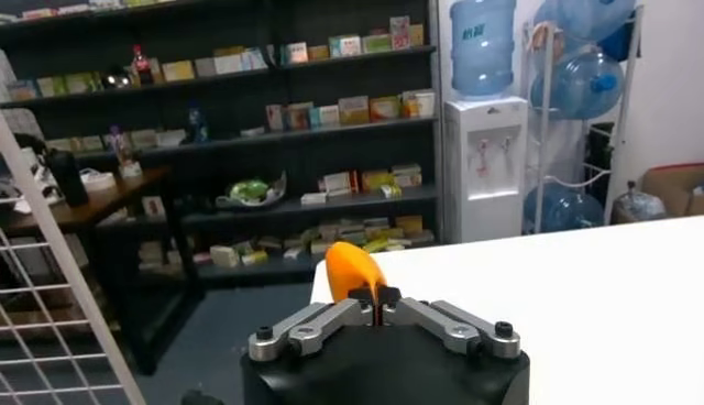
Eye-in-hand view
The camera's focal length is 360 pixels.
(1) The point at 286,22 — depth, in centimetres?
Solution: 177.3 centimetres
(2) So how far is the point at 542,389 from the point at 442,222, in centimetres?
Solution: 165.4 centimetres
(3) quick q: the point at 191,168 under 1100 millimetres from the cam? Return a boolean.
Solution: false
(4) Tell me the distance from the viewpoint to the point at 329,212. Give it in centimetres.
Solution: 212.1 centimetres
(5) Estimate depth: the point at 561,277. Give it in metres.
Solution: 0.578 metres
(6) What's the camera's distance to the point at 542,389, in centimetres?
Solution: 40.7 centimetres
